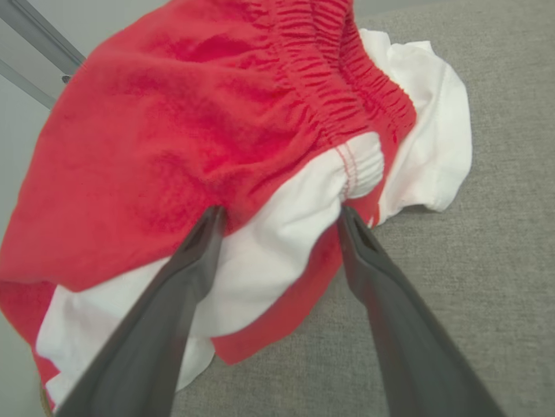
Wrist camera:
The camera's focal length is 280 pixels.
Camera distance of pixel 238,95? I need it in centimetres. About 9.3 centimetres from the camera.
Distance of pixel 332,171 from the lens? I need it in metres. 0.088 metres from the camera.
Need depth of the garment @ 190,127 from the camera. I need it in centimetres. Somewhere near 9.8 centimetres.
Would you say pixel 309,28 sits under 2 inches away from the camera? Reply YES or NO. NO.
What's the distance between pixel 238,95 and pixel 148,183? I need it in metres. About 0.045 metres, straight-line.
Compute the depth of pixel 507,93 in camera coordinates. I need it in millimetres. It's 144 millimetres away.
